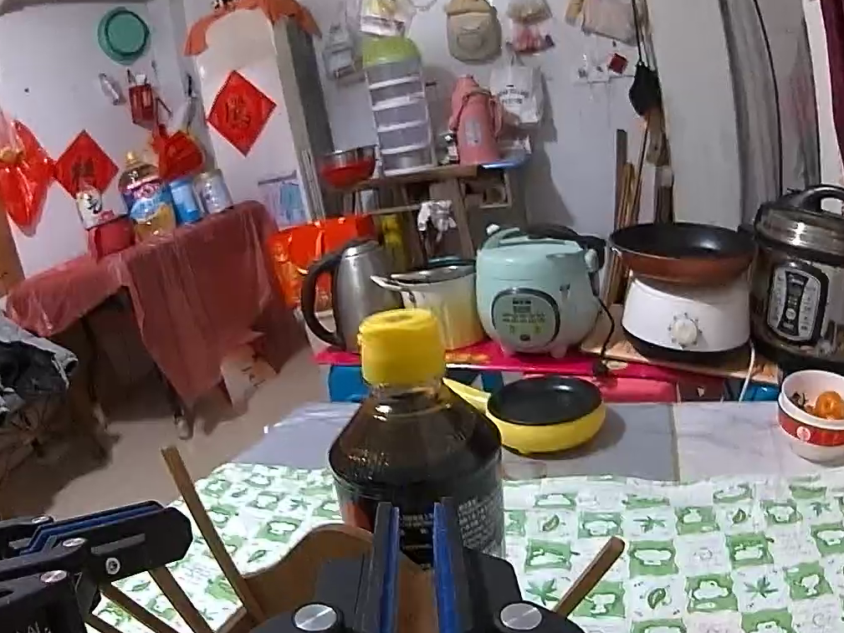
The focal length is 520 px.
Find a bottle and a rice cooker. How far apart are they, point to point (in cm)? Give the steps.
Bottle: at (414, 445), depth ≈ 20.0 cm
Rice cooker: at (535, 275), depth ≈ 80.8 cm
Difference across the image ≈ 28.3 cm
Depth difference = 80.8 − 20.0 = 60.8 cm
Total distance = √(difference across the image² + depth difference²) = √(28.3² + 60.8²) = 67.1 cm
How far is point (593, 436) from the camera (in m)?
0.62
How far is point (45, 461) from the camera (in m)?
1.88
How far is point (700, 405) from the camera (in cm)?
63.8
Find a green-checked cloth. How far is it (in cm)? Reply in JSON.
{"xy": [837, 554], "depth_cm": 32.4}
